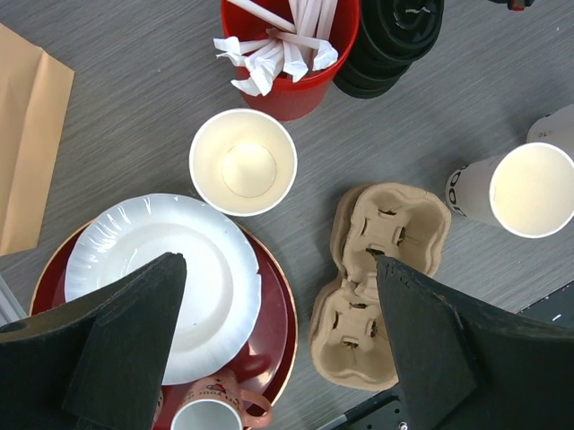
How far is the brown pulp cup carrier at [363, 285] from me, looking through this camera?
35.0 centimetres.
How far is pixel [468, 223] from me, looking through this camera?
43.5 centimetres.
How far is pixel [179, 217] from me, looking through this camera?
37.6 centimetres.
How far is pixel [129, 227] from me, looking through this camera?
37.7 centimetres.
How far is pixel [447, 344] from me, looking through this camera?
8.4 centimetres.
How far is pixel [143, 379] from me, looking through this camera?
10.4 centimetres.
